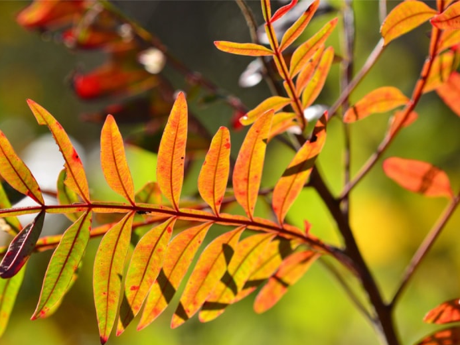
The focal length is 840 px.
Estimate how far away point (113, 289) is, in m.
0.34
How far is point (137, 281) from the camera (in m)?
0.34
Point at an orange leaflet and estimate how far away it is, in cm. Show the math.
Location: (110, 273)
Opposite edges: (101, 342), (127, 213)
Size in pixels = sqrt((127 - 101)^2 + (342 - 213)^2) = 132 px
Actual size ≈ 5.3 cm
Distance = focal length * actual size / size in pixels = 840 * 5.3 / 132 = 33.7 cm
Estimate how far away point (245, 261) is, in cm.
36.9
